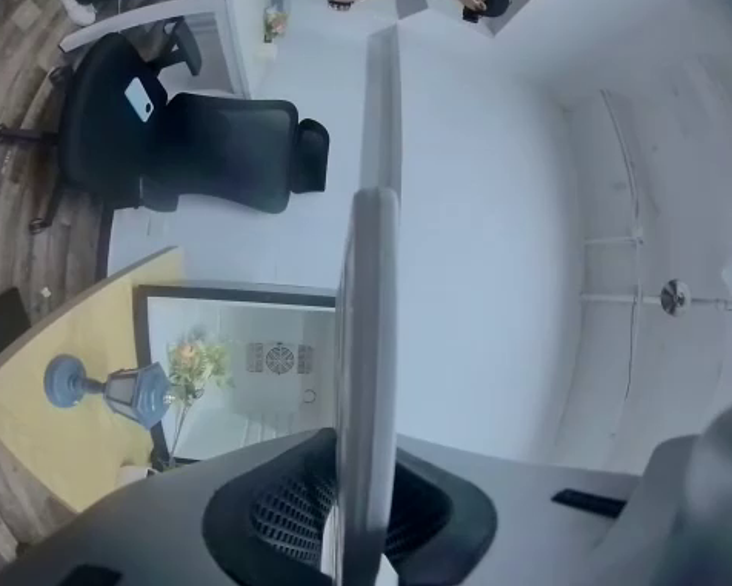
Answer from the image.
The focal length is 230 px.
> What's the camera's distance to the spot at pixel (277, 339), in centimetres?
59.6
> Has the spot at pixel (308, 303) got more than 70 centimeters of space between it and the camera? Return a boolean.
False
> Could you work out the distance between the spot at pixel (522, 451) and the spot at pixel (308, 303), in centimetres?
181.6
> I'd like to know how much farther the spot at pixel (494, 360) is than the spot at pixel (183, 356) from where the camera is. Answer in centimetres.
75.1
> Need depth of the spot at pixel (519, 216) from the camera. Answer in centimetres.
118.7
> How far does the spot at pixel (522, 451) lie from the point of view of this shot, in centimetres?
124.9
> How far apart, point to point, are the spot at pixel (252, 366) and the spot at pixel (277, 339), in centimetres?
10.9
